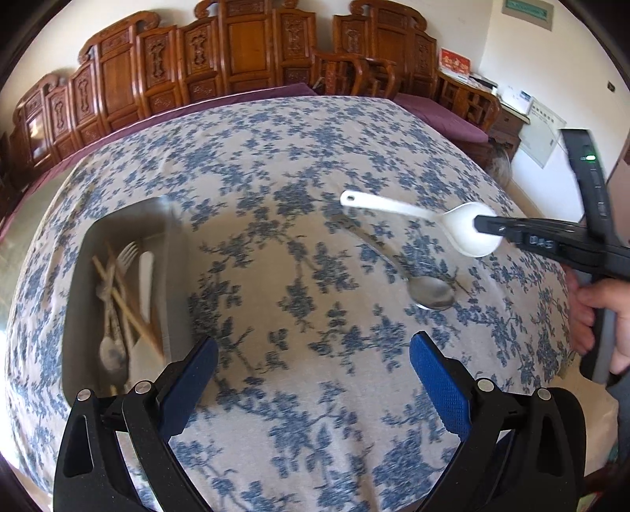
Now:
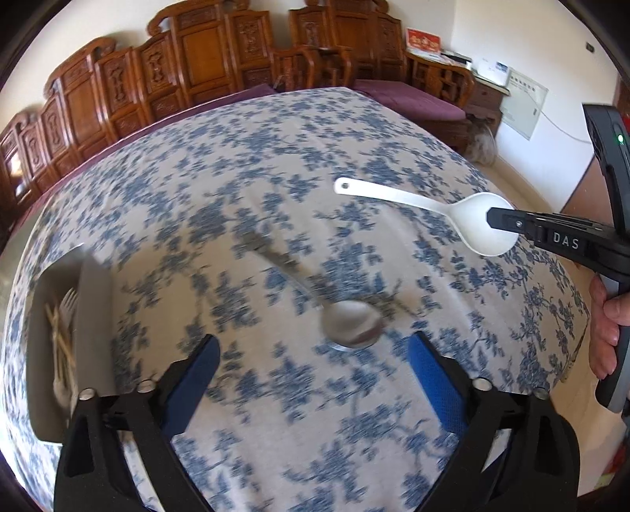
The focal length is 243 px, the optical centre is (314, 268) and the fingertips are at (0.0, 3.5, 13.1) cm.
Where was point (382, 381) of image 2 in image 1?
[452, 339]
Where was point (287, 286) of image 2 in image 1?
[379, 260]
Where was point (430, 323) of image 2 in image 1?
[479, 300]
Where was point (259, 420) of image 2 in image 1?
[363, 369]
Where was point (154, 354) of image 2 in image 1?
[249, 311]
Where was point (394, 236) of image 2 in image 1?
[450, 234]
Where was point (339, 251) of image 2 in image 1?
[413, 239]
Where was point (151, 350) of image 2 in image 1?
[244, 308]
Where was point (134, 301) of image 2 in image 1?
[219, 261]
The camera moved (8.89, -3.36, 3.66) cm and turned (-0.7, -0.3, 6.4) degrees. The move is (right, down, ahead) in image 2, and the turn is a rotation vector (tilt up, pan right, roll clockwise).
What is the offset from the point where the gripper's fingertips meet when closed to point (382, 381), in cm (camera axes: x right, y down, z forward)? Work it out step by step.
Match in image 1: (452, 339)
Lens distortion: too large to triangulate
Estimated depth: about 16.1 cm
Right of the camera: about 5.0 cm
Down from the camera: about 8.4 cm
Offset = (right, down, depth) - fingertips = (5.0, 8.4, 16.1) - (0.0, 3.5, 13.1) = (5.0, 4.9, 3.0) cm
Would the fingertips close on that exact spot? no
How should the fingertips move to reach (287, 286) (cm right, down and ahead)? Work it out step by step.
Match in image 1: (379, 260)
Lens distortion: small
Corrected for the turn = (379, 260) rotated by (0.7, 0.3, -6.4) degrees = (379, 250)
Shift in x = 379 - 287 = 92 px
Pixels from centre = 379 - 314 = 65 px
Depth = (focal length * move right - pixels from centre * move ahead) / shift = (243 * 8.89 - 65 * 3.66) / 92 = (2160.27 - 237.9) / 92 = 1922.37 / 92 = 20.9 cm
Right of the camera = (x - centre x) * depth / focal length = (287 - 314) * 20.9 / 243 = -2.3 cm
Down from the camera = (y - centre y) * depth / focal length = (286 - 268) * 20.9 / 243 = 1.5 cm
Offset = (right, down, depth) - fingertips = (-2.3, 1.5, 20.9) - (0.0, 3.5, 13.1) = (-2.3, -2.0, 7.8) cm
Would the fingertips close on that exact spot? no
